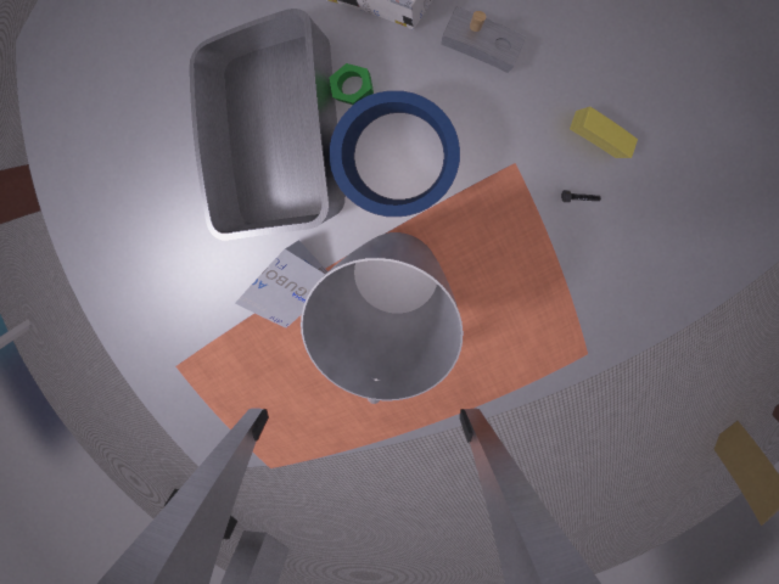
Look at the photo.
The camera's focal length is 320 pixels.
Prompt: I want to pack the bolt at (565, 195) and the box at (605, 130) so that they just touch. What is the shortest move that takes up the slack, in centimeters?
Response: 4.2 cm.

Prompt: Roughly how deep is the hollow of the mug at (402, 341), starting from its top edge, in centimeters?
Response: 11.3 cm.

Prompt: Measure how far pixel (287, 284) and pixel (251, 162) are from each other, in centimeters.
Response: 12.2 cm.

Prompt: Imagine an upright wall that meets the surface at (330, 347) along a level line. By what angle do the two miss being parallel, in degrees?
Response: 3°.

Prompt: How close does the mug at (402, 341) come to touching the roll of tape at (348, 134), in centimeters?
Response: 1.6 cm.

